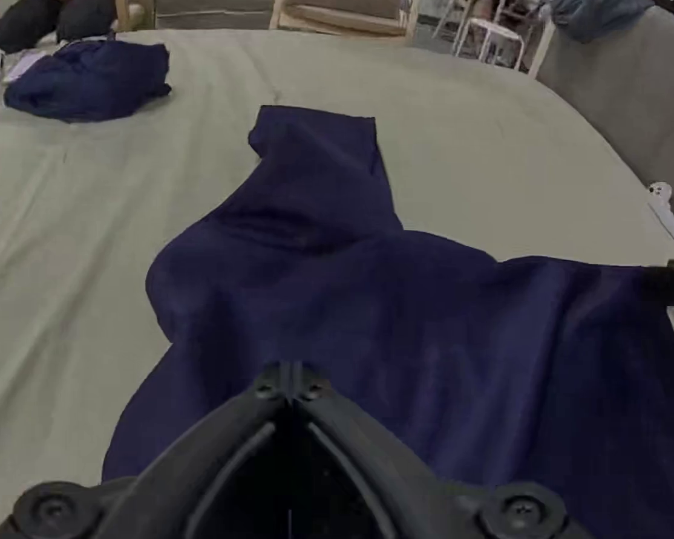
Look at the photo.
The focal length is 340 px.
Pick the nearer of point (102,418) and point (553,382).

Point (102,418).

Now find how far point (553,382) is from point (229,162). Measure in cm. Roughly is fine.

35 centimeters.

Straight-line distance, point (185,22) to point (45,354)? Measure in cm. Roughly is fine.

184 centimeters.

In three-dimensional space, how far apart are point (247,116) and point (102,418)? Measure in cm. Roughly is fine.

38 centimeters.

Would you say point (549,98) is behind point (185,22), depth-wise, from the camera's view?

Nope.

